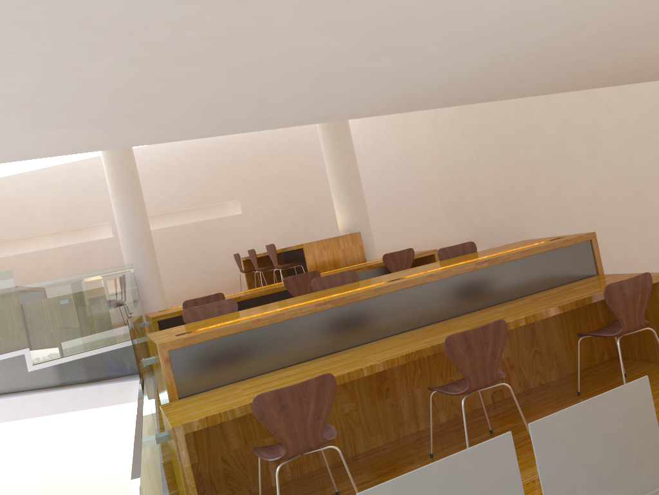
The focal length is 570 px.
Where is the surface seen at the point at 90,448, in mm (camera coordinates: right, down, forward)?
(-3781, 3180, 9025)

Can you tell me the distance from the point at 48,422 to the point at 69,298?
4.34 m

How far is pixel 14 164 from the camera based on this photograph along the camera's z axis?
9010 millimetres

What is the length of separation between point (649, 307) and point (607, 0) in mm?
3432

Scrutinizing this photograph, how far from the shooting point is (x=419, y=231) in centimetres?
913

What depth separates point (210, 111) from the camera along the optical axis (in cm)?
109

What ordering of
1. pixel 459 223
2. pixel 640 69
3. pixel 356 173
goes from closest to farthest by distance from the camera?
pixel 640 69, pixel 356 173, pixel 459 223

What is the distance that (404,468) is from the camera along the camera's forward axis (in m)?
3.02

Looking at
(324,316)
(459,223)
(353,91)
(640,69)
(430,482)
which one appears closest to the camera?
(353,91)

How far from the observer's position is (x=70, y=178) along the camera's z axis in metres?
9.18

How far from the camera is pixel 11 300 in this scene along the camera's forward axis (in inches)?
215

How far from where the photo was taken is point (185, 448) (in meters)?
2.52

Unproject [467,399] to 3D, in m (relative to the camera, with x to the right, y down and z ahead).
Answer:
(0.89, 0.97, 3.66)

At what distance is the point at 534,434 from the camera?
60.1 inches

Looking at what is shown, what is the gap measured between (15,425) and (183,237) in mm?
3854

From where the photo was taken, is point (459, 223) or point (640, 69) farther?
point (459, 223)

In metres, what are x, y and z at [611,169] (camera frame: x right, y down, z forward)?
(2.79, -0.77, 5.64)

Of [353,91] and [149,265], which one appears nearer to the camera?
[353,91]

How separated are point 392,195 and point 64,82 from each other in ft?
29.6

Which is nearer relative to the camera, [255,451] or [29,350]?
[255,451]

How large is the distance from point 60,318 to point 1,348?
0.56 m

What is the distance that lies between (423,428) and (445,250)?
1673 millimetres

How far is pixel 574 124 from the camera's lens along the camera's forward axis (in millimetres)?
5940
